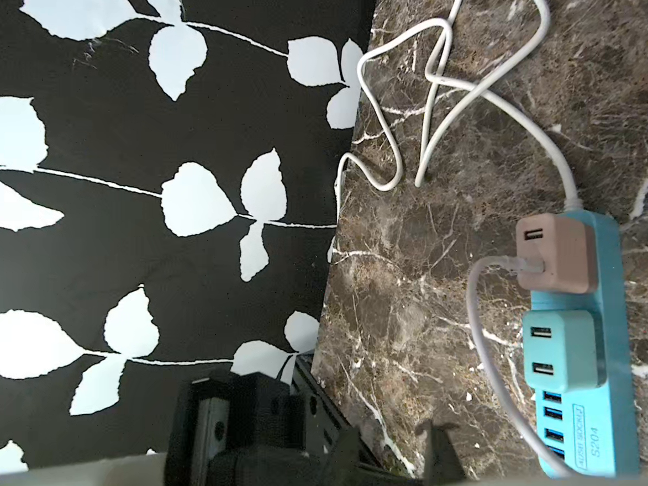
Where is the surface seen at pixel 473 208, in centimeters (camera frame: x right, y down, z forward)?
(14.4, -3.1, 33.6)

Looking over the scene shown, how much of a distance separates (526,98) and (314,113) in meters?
0.37

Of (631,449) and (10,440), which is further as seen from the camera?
(10,440)

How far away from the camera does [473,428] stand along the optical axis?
31.6 cm

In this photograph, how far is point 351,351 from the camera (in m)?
0.51

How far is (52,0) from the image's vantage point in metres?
0.47

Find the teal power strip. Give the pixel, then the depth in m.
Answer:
(614,333), 0.201 m

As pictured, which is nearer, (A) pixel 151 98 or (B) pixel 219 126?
(A) pixel 151 98

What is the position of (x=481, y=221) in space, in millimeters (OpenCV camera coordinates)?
(147, -19, 326)

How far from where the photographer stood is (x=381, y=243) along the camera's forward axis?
473 millimetres

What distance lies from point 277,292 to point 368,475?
1.696ft

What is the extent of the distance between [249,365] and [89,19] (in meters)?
0.48

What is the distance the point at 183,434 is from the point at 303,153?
506 mm

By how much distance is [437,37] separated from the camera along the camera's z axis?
409mm

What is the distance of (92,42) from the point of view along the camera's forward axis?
486 mm

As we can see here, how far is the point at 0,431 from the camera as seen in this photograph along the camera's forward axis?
0.52m

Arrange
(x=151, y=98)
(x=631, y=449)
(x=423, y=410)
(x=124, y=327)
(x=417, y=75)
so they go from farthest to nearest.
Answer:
(x=124, y=327)
(x=151, y=98)
(x=417, y=75)
(x=423, y=410)
(x=631, y=449)

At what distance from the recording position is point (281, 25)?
0.56m
